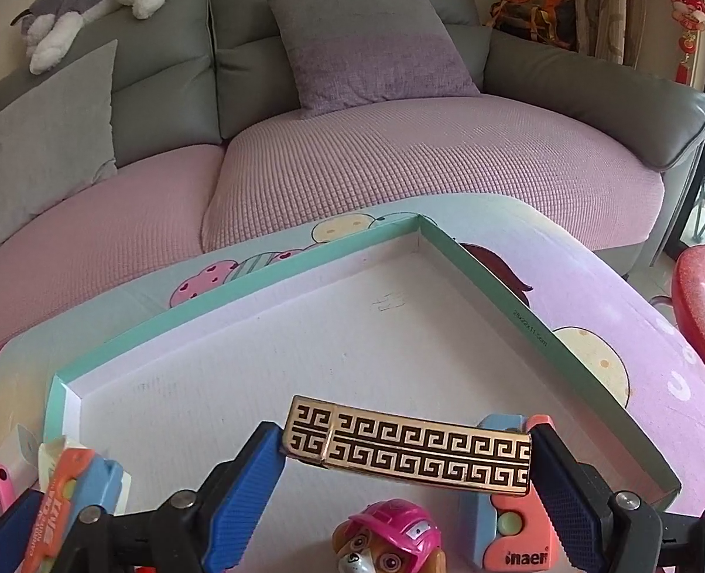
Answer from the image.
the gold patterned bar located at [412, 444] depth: 10 cm
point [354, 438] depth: 10 cm
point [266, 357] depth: 21 cm
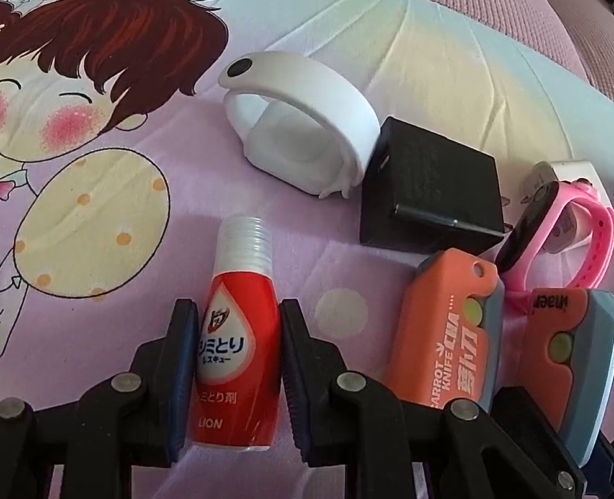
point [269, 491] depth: 10 cm
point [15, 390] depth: 9 cm
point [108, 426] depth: 6 cm
